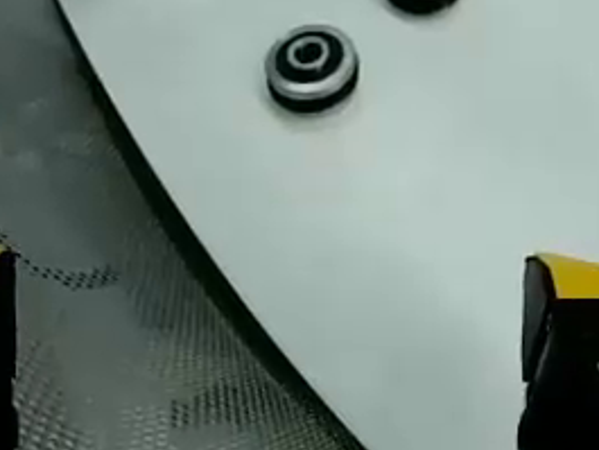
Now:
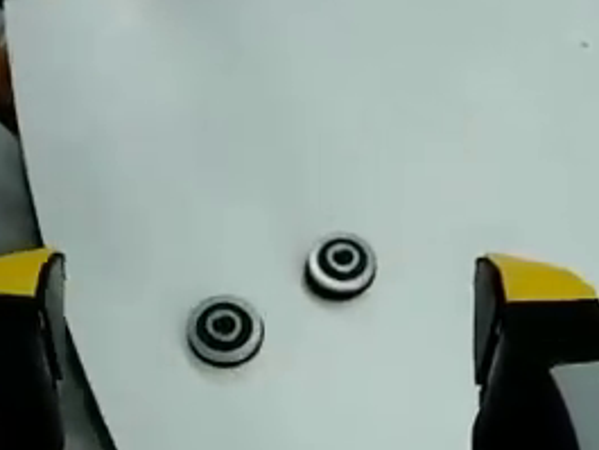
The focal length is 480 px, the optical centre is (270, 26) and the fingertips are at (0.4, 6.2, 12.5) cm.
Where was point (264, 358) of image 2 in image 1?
[359, 91]
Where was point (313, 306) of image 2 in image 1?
[399, 22]
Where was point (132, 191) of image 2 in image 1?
out of view
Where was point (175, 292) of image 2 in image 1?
[242, 47]
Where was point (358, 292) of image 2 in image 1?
out of view
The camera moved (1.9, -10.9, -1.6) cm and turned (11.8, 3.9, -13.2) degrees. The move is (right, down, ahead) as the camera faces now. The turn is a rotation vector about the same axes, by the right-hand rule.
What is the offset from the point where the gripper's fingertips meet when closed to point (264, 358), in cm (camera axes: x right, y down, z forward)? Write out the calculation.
Match in image 1: (359, 91)
Lens distortion: too large to triangulate
Depth by eye: about 22.7 cm
Right of the camera: about -0.4 cm
Down from the camera: about 18.9 cm
From the fingertips = (right, down, depth) - fingertips = (-0.4, 18.9, 22.7) - (0.4, 6.2, 12.5) = (-0.8, 12.7, 10.2) cm
Between the fingers? no
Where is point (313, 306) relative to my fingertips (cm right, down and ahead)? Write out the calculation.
Match in image 1: (399, 22)
Lens distortion: too large to triangulate
Depth by eye: about 25.6 cm
Right of the camera: about 2.6 cm
Down from the camera: about 17.0 cm
From the fingertips = (right, down, depth) - fingertips = (2.6, 17.0, 25.6) - (0.4, 6.2, 12.5) = (2.2, 10.8, 13.1) cm
Between the fingers? no
